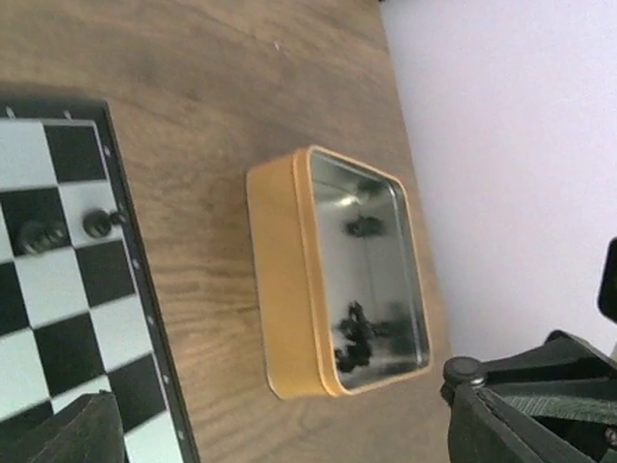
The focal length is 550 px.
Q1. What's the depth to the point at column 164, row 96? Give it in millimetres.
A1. Roughly 365 millimetres from the viewpoint.

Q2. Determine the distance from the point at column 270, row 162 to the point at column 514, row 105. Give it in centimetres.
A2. Around 46.5 centimetres, point to point.

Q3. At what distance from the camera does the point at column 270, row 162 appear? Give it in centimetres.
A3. 41.8 centimetres, roughly.

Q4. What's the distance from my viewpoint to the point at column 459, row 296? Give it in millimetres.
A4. It's about 784 millimetres away.

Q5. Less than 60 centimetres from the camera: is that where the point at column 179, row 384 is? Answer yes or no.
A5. yes

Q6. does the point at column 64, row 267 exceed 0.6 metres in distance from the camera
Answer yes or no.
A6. no

